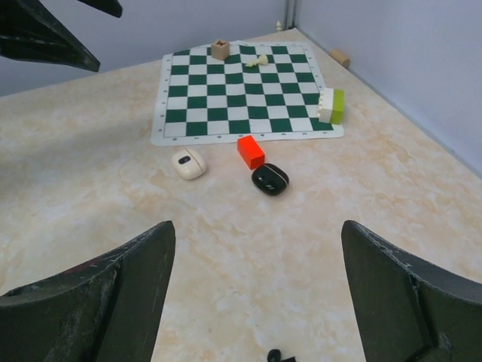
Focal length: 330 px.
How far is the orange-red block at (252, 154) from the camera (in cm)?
55.0
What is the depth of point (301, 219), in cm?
46.3
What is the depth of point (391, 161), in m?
0.546
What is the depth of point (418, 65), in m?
0.595
